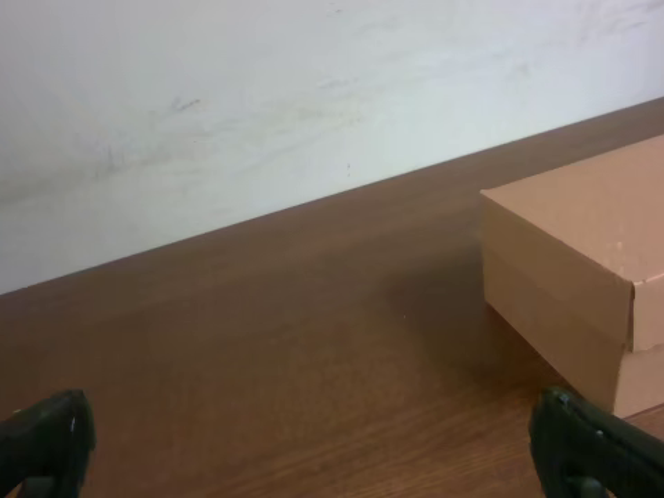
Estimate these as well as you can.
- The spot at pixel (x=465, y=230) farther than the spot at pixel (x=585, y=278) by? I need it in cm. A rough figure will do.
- Approx. 24 centimetres
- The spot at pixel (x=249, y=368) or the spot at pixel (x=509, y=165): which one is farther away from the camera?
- The spot at pixel (x=509, y=165)
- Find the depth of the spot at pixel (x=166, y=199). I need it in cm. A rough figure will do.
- Approx. 60 centimetres
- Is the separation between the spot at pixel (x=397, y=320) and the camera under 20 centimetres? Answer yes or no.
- No
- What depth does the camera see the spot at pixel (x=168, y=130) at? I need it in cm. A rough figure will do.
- Approx. 56 centimetres
